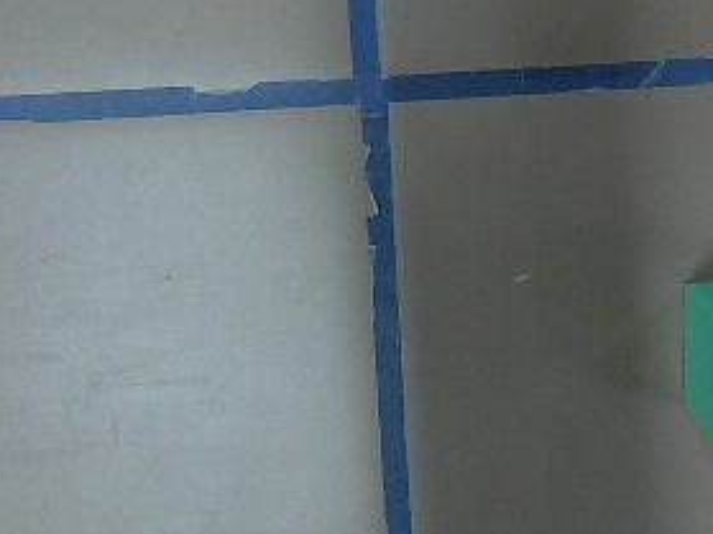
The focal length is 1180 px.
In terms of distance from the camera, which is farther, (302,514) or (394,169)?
(302,514)

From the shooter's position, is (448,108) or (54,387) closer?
(448,108)

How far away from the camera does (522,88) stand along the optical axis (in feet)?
1.386

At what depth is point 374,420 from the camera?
17.97 inches

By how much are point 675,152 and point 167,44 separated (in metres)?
0.188

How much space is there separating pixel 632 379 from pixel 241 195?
0.163 metres

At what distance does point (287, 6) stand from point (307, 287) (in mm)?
103

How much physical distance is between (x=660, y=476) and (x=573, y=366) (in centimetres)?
5.7

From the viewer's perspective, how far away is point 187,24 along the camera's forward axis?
0.419m

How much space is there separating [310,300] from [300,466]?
6.5 cm

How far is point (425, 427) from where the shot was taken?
17.98 inches

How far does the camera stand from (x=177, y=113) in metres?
0.428

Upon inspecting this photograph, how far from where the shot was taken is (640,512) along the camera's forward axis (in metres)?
0.464

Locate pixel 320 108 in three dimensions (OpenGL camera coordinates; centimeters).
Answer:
(-1.3, 5.7, -42.6)

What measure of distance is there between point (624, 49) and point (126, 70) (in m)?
0.179

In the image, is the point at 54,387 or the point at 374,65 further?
the point at 54,387

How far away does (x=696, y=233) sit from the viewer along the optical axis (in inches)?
17.14

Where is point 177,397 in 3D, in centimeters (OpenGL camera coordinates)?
(-6.6, -4.8, -45.5)

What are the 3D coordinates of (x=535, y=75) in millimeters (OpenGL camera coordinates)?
(65, 69, -421)

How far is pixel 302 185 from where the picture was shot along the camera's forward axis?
17.06 inches

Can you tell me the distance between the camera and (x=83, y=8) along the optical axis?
0.419 metres
